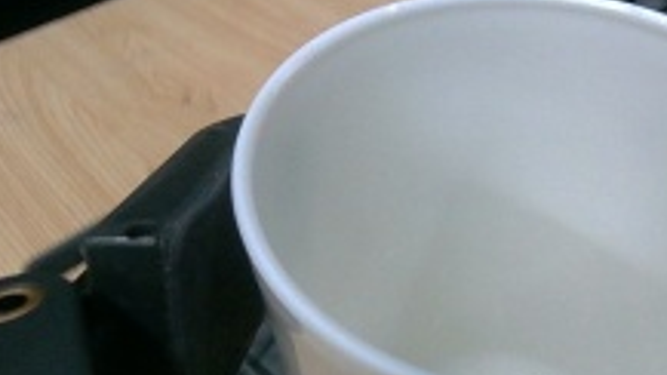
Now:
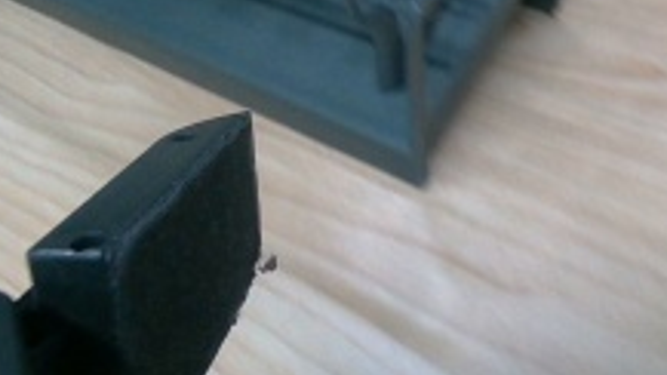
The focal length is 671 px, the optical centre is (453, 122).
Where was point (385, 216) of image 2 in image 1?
out of view
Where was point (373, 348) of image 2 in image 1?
out of view
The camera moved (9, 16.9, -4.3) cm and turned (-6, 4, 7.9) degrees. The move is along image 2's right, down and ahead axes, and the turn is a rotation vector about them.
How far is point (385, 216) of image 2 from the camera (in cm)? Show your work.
Match in image 1: out of view, so can't triangulate
Depth by eye ≈ 18.2 cm
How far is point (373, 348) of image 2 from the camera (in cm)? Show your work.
Match in image 1: out of view, so can't triangulate
Depth by eye ≈ 15.6 cm
